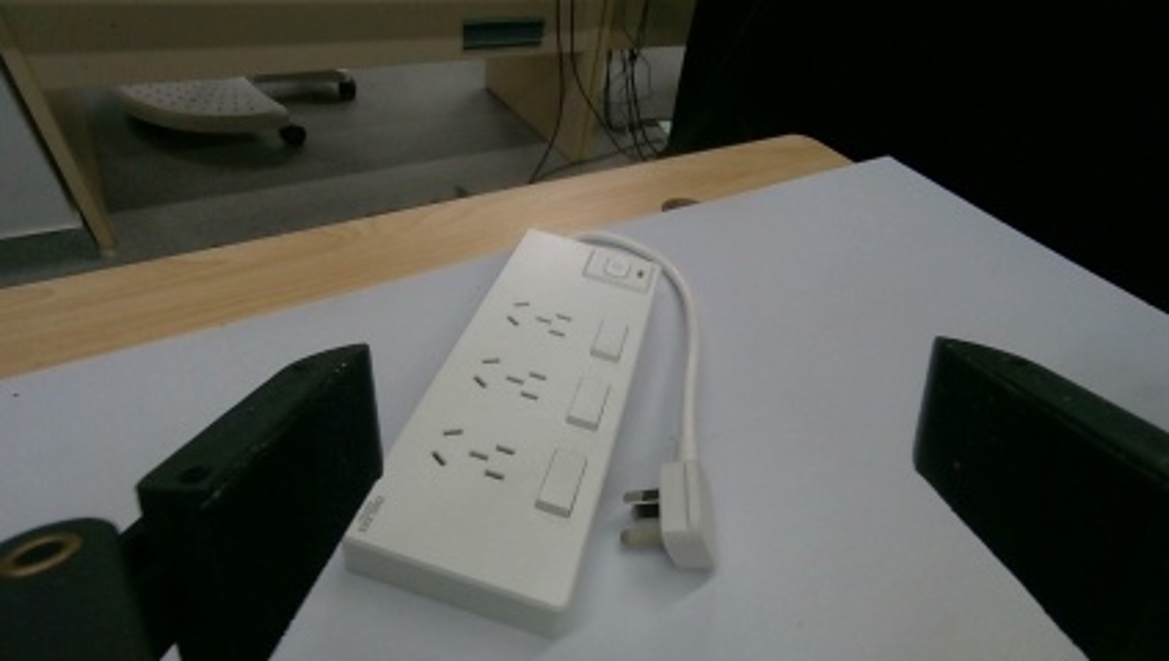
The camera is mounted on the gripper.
true width of the power strip seen at (470,530) - 8.4 centimetres
the power strip seen at (470,530) depth - 22.0 centimetres
